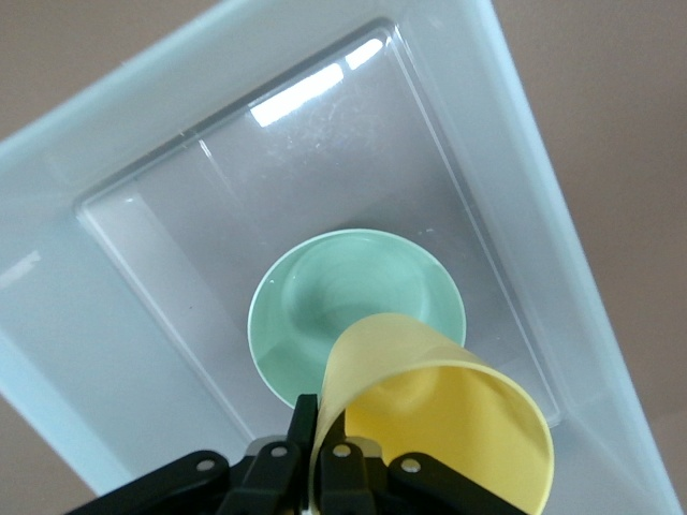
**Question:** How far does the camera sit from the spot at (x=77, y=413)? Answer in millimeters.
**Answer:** 215 millimeters

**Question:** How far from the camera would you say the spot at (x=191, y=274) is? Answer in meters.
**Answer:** 0.260 meters

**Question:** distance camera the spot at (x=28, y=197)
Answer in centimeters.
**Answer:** 21.3 centimeters

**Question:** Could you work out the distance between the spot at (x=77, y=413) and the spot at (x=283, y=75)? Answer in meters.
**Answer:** 0.209 meters

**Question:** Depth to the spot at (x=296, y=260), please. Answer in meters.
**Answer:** 0.250 meters

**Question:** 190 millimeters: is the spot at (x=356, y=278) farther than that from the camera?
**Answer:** yes

